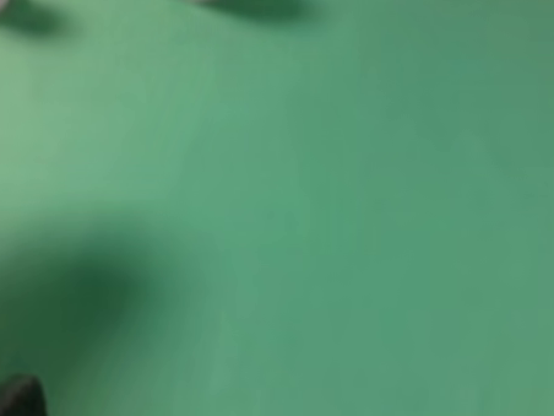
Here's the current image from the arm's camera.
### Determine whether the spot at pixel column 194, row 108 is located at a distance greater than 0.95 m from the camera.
No

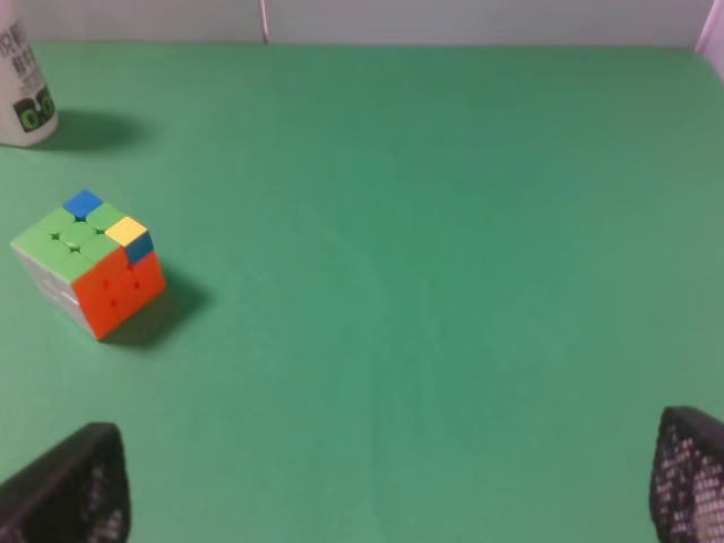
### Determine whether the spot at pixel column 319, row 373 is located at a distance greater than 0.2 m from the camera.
Yes

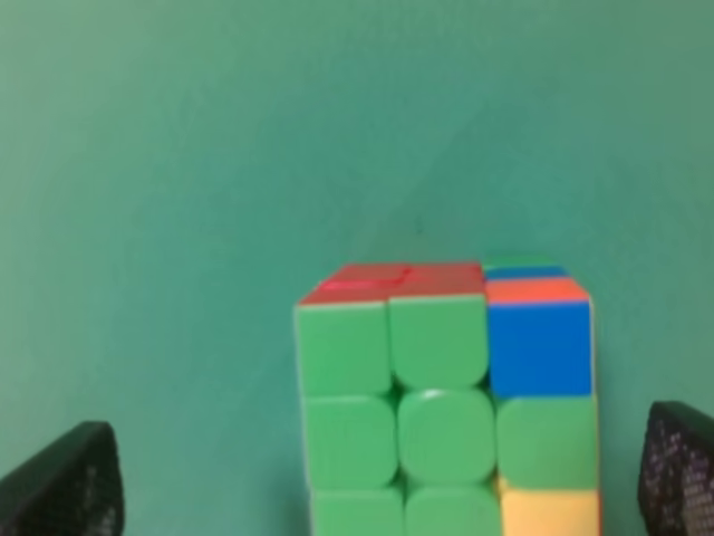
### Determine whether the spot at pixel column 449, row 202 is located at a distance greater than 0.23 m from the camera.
No

